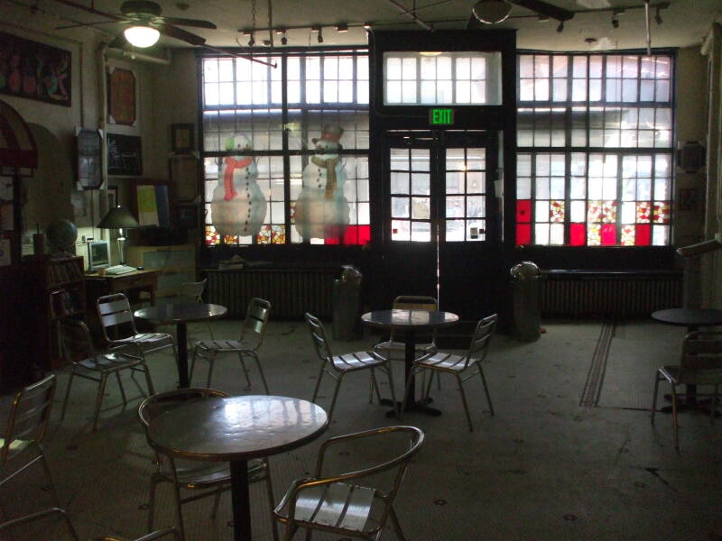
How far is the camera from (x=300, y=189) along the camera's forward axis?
1012 centimetres

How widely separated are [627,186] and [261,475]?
8.30m

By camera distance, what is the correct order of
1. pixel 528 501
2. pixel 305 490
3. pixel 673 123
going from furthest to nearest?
pixel 673 123 → pixel 528 501 → pixel 305 490

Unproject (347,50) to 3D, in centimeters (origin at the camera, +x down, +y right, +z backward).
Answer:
(-319, -19, -995)

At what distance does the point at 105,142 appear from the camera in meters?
8.80

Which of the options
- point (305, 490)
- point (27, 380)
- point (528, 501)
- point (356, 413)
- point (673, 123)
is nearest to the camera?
point (305, 490)

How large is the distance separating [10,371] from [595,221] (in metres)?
7.87

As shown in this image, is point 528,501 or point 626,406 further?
point 626,406

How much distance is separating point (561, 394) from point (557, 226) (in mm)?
4453

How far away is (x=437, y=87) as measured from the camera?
920 centimetres

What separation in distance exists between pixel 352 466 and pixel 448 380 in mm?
2336

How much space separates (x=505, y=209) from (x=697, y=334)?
4390 millimetres

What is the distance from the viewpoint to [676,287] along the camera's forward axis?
967 centimetres

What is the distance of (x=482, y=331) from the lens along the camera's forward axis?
5.23 m

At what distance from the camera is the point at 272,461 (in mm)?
4629

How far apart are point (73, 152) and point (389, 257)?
419 cm

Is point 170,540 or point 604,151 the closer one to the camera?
point 170,540

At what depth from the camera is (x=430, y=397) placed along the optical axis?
6059 millimetres

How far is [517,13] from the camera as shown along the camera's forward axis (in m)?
8.17

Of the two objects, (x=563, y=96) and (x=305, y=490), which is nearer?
(x=305, y=490)

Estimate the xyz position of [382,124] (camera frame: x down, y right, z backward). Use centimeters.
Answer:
(-193, 28, -906)

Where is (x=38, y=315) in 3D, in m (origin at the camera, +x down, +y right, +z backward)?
(0.44, -3.20, -6.80)

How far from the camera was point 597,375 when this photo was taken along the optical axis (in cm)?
684
